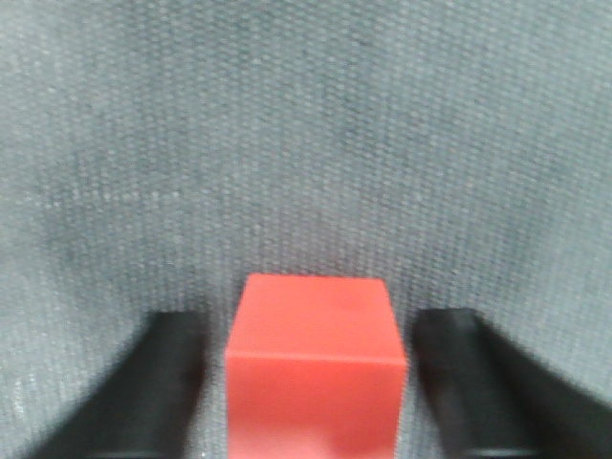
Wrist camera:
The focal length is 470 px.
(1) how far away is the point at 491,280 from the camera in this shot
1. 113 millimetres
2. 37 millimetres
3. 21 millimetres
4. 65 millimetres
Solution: 1.
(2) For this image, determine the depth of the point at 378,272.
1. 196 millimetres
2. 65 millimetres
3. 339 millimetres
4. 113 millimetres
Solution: 4.
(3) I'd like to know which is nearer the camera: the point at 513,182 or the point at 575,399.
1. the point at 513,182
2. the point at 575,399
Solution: 2.
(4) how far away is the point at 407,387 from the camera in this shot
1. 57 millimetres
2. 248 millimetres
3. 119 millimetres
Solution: 3.
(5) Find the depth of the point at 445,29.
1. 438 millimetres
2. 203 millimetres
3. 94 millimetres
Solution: 3.
